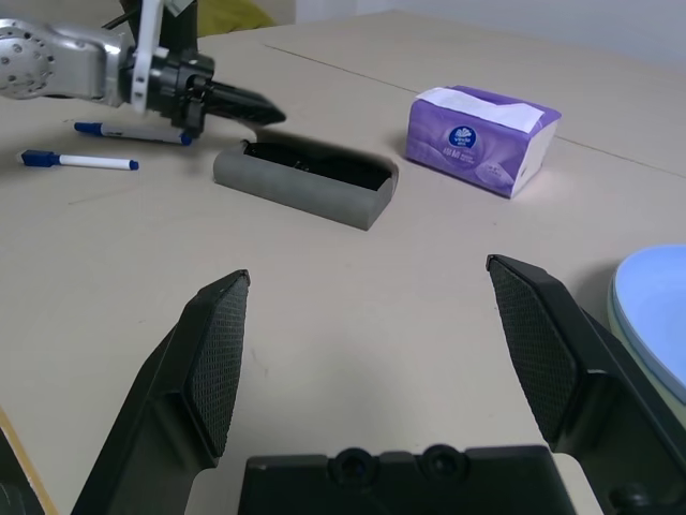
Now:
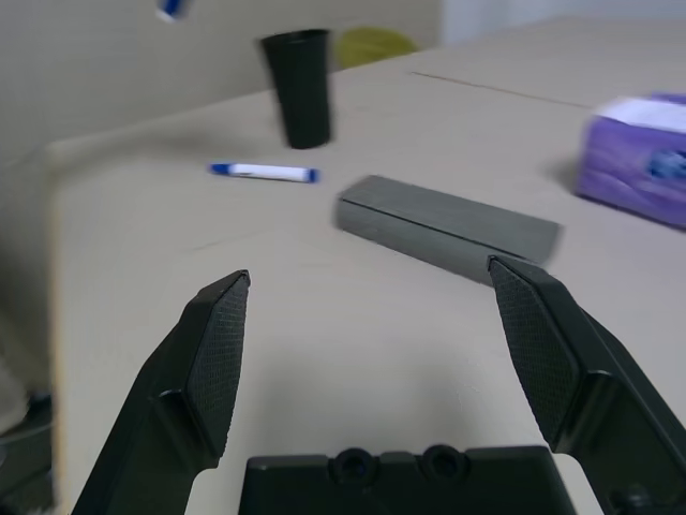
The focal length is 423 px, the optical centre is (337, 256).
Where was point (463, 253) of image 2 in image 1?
[325, 200]
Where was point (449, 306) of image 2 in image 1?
[316, 240]
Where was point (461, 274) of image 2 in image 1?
[323, 216]
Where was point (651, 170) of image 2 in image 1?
[452, 140]
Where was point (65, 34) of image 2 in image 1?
out of view
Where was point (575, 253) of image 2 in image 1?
[404, 200]
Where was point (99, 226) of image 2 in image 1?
out of view
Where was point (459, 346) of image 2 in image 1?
[325, 266]
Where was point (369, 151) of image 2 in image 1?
hidden
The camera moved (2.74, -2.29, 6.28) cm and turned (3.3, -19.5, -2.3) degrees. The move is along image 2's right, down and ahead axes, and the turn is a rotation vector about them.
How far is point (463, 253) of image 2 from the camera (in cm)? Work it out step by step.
Match in image 1: (325, 200)
Lens distortion: small
With the camera's turn undone = (325, 200) rotated by (-3.3, 19.5, 2.3) degrees = (475, 225)
Shift in y = 225 - 253 = -28 px
Pixels from centre = 225 - 256 = -31 px
Depth = (focal length * move down - pixels from centre * move ahead) / shift = (423 * (-2.29) - (-31) * 6.28) / (-28) = (-968.67 - (-194.68)) / (-28) = -773.99 / (-28) = 27.6 cm
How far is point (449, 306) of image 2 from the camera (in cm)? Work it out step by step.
Match in image 1: (316, 240)
Lens distortion: small
With the camera's turn undone = (316, 240) rotated by (-3.3, 19.5, 2.3) degrees = (464, 267)
Shift in y = 267 - 306 = -39 px
Pixels from centre = 267 - 256 = 11 px
Depth = (focal length * move down - pixels from centre * move ahead) / shift = (423 * (-2.29) - 11 * 6.28) / (-39) = (-968.67 - 69.08) / (-39) = -1037.75 / (-39) = 26.6 cm
